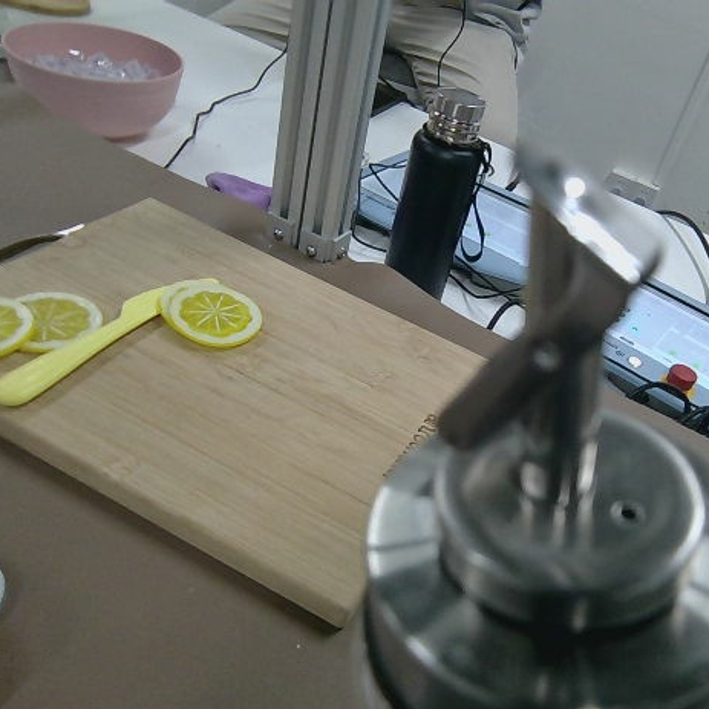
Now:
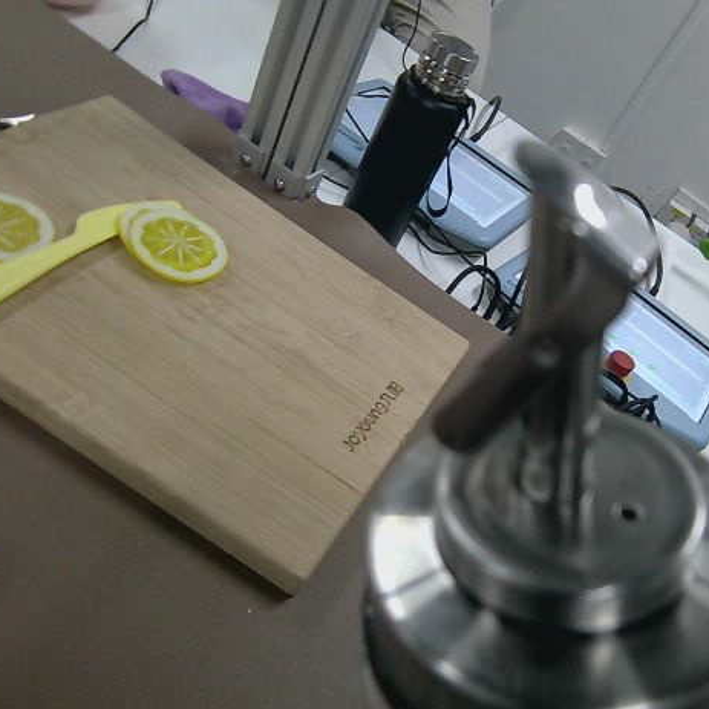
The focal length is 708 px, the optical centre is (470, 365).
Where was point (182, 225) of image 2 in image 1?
[218, 297]
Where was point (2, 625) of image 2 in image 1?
[62, 675]
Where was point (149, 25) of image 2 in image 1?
[196, 141]
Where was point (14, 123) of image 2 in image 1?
[66, 233]
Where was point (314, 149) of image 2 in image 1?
[337, 211]
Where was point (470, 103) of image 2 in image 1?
[485, 147]
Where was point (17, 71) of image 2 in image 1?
[71, 190]
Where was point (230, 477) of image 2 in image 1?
[271, 518]
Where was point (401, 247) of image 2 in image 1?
[446, 297]
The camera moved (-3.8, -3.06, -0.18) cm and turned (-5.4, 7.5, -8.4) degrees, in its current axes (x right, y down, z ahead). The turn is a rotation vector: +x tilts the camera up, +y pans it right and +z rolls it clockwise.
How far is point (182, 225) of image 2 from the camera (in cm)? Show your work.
Same point in image 1: (218, 297)
Lens distortion: small
Without the rotation = (218, 297) rotated by (5.4, -7.5, 8.4) degrees = (122, 177)
Disparity in x = 122 - 182 = -60 px
Pixels from centre = 122 - 470 = -348 px
Depth = (focal length · move right - pixels from centre · move ahead) / disparity = (708 · (-3.8) - (-348) · (-0.18)) / (-60) = (-2690.4 - 62.64) / (-60) = -2753.04 / (-60) = 45.9 cm
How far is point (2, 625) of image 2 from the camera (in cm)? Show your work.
Same point in image 1: (62, 675)
Lens distortion: small
Without the rotation = (62, 675) rotated by (5.4, -7.5, 8.4) degrees = (-95, 551)
Disparity in x = -95 - 2 = -97 px
Pixels from centre = -95 - 470 = -565 px
Depth = (focal length · move right - pixels from centre · move ahead) / disparity = (708 · (-3.8) - (-565) · (-0.18)) / (-97) = (-2690.4 - 101.7) / (-97) = -2792.1 / (-97) = 28.8 cm
